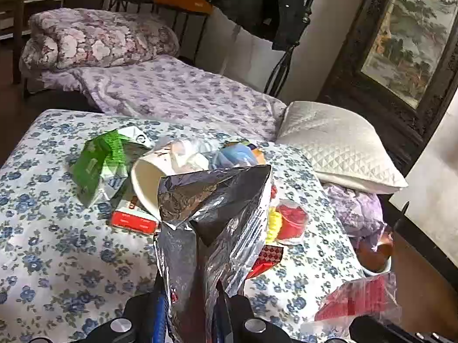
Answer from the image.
How long is the green packet physically (inches)? Just the number.
Answer:
4
Using depth, how far is the green packet at pixel [107, 158] from the blue-flowered cloth at pixel [36, 263] (inches)? Just the number.
Answer:
5
